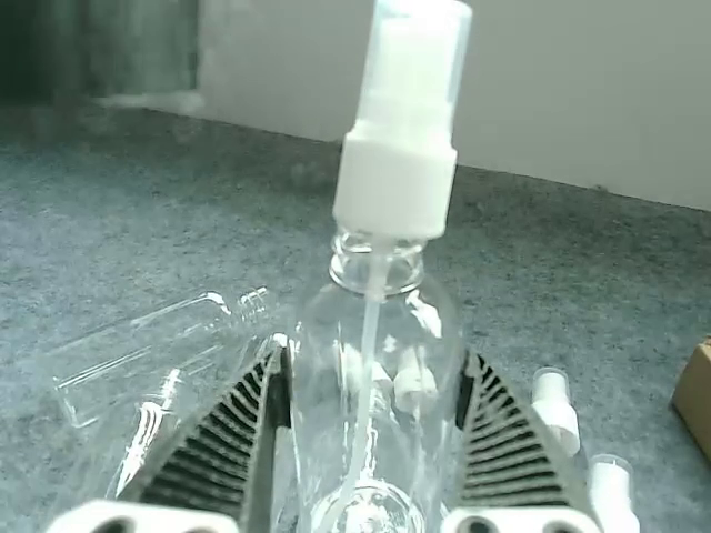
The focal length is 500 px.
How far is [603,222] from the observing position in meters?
0.386

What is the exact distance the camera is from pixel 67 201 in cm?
41.8

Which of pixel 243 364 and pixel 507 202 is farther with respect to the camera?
pixel 507 202

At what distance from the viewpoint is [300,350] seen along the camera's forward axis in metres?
0.112

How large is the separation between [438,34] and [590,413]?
0.221m

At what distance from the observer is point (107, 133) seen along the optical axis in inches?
21.09

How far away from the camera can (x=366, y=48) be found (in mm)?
448

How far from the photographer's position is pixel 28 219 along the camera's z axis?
396 millimetres

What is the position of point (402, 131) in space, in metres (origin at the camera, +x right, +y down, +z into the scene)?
(0.006, -0.023, 0.086)

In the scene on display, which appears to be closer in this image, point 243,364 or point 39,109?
point 243,364

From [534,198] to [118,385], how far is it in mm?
333

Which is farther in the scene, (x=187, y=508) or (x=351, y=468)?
(x=351, y=468)

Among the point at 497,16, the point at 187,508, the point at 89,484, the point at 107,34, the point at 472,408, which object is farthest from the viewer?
the point at 107,34

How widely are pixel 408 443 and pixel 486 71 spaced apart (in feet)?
1.248

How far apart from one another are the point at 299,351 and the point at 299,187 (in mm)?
341

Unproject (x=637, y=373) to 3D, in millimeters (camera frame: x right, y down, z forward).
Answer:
(143, 57, 268)

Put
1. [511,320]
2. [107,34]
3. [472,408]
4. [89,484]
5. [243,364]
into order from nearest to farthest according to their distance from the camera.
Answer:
1. [472,408]
2. [89,484]
3. [243,364]
4. [511,320]
5. [107,34]

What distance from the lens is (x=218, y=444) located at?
0.089 metres

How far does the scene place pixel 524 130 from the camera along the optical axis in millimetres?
429

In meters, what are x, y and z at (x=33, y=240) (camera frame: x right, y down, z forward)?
(-0.247, -0.020, 0.372)

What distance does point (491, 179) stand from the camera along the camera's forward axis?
447mm

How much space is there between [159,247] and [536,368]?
269mm

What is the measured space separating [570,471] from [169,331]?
259mm
